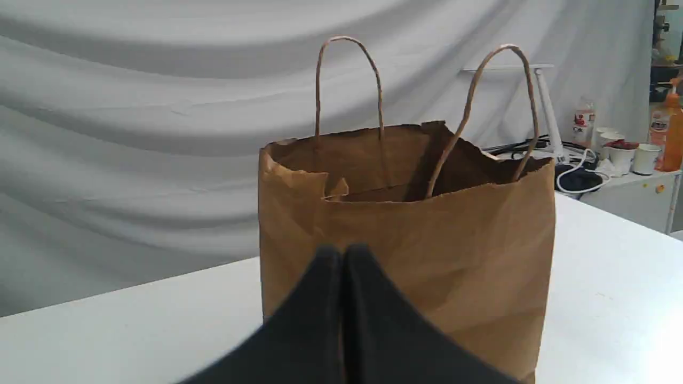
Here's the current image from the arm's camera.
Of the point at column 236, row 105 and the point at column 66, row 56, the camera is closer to the point at column 66, row 56.
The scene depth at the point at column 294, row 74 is 132 cm.
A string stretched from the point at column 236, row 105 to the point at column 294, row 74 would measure 18 cm.
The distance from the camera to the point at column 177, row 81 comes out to 123 cm.
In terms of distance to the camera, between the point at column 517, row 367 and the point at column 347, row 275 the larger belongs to the point at column 517, row 367.
